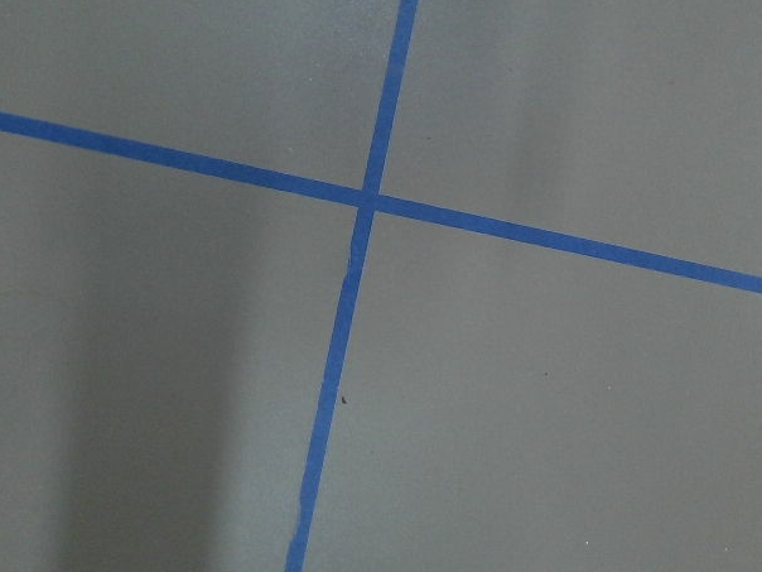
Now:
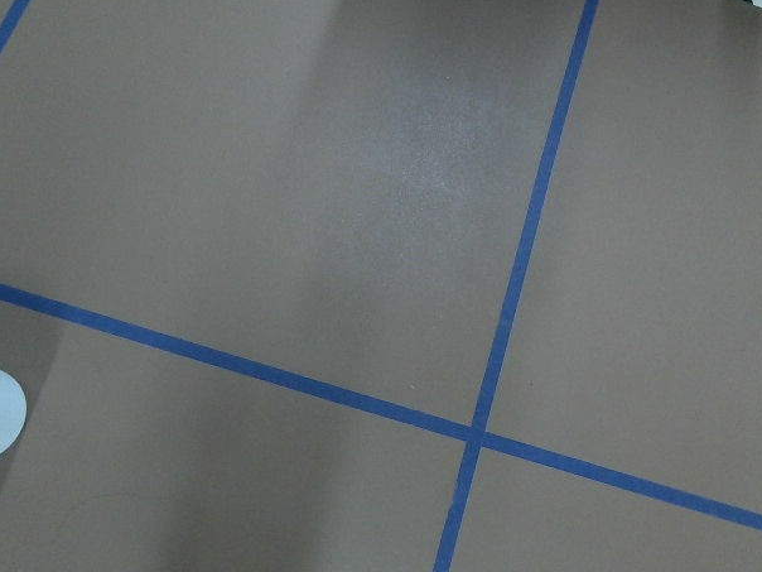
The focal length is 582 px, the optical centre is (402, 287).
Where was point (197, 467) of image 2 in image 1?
[55, 257]
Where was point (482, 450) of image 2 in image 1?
[375, 214]
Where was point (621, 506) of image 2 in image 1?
[532, 263]
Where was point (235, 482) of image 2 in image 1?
[101, 270]
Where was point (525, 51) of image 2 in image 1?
out of view
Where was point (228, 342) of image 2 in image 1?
[67, 114]
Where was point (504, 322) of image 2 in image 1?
[394, 68]
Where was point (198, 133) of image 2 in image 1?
out of view
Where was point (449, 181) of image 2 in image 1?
out of view
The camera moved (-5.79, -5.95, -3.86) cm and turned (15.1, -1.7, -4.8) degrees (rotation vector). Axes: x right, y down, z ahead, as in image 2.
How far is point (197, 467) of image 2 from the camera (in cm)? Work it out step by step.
Same point in image 1: (55, 257)
Lens distortion: small
With the camera's turn undone = (55, 257) rotated by (-15.1, 1.7, 4.8) degrees = (70, 383)
Shift in x = 70 − 197 = -127 px
Pixels from centre = 70 − 402 = -332 px
Depth = (focal length × move right − pixels from centre × move ahead) ÷ shift = (582 × (-5.79) − (-332) × (-3.86)) ÷ (-127) = (-3369.78 − 1281.52) ÷ (-127) = -4651.3 ÷ (-127) = 36.6 cm
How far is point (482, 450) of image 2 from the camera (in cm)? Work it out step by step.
Same point in image 1: (375, 214)
Lens distortion: small
With the camera's turn undone = (375, 214) rotated by (-15.1, 1.7, 4.8) degrees = (392, 367)
Shift in x = 392 − 482 = -90 px
Pixels from centre = 392 − 402 = -10 px
Depth = (focal length × move right − pixels from centre × move ahead) ÷ shift = (582 × (-5.79) − (-10) × (-3.86)) ÷ (-90) = (-3369.78 − 38.6) ÷ (-90) = -3408.38 ÷ (-90) = 37.9 cm
